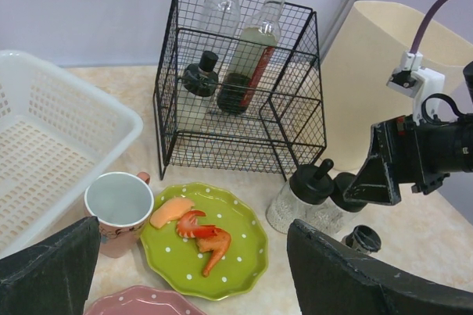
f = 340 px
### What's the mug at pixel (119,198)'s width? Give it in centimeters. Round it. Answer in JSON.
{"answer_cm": 7}

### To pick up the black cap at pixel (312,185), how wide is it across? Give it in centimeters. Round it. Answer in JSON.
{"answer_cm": 6}

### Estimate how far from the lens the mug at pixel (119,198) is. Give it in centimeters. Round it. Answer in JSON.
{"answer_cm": 45}

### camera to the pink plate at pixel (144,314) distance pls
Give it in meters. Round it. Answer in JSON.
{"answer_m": 0.42}

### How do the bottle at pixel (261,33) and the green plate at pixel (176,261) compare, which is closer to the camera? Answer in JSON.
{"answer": "green plate"}

